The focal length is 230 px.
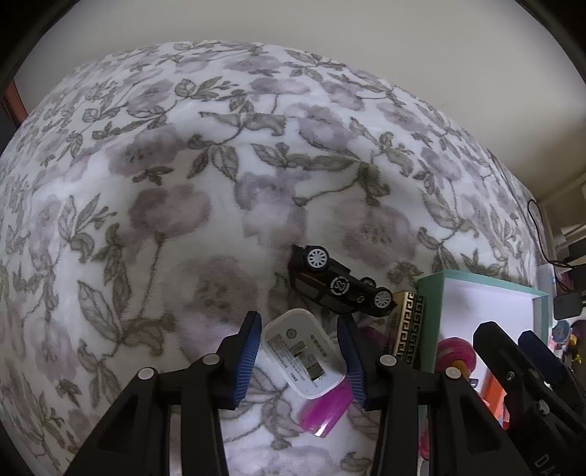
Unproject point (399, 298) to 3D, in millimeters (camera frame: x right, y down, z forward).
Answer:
(71, 28, 144)

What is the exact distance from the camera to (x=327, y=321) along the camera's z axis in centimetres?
14.1

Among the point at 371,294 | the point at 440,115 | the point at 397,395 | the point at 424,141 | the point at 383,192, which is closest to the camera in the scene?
the point at 397,395

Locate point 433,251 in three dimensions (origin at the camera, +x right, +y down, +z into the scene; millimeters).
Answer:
(120, -6, 172)

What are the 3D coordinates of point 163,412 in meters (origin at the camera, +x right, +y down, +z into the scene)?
(-0.048, 0.056, 0.056)

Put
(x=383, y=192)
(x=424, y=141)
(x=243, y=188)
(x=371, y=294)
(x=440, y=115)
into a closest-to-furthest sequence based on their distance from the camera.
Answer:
(x=371, y=294)
(x=243, y=188)
(x=383, y=192)
(x=424, y=141)
(x=440, y=115)

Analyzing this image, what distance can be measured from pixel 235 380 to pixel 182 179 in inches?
5.71

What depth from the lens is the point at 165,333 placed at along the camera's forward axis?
11.8 centimetres

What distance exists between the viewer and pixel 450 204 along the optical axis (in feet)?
0.637

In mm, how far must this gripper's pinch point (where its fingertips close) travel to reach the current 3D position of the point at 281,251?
43

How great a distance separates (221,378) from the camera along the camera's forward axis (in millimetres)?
70

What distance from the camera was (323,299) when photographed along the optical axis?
0.122m

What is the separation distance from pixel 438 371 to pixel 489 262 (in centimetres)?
15.3

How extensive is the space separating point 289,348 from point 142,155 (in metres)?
0.191

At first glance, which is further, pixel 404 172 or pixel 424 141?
pixel 424 141

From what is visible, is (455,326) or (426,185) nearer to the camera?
(455,326)

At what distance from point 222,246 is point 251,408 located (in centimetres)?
10.6

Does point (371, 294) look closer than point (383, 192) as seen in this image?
Yes

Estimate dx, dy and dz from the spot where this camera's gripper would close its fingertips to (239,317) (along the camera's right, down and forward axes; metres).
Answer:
(-0.035, 0.001, 0.000)

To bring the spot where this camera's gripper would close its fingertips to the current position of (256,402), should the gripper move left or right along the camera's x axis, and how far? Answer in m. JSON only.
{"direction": "left", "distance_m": 0.025}

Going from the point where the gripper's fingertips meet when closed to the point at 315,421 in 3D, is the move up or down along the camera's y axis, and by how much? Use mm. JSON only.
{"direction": "down", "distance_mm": 67}

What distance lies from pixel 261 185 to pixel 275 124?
68 mm

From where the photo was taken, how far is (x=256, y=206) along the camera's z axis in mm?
153

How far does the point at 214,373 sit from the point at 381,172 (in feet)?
0.636

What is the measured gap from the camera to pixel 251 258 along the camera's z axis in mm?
142

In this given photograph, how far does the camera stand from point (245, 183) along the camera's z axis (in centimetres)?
15.6

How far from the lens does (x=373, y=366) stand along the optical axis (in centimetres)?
7.5
